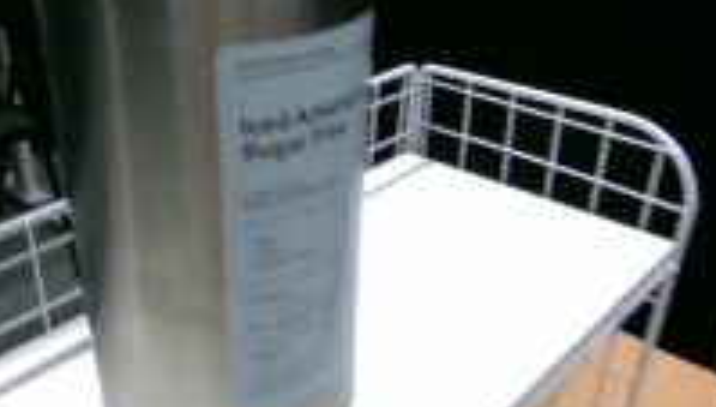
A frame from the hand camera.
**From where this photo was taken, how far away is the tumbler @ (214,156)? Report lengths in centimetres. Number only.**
17.9

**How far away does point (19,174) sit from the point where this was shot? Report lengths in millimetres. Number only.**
2076

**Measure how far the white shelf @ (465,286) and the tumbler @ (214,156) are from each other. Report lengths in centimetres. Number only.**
17.3

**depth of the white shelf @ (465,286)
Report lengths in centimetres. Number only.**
32.7

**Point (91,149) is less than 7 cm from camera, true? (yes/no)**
No.

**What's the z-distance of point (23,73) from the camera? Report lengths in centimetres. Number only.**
156.8

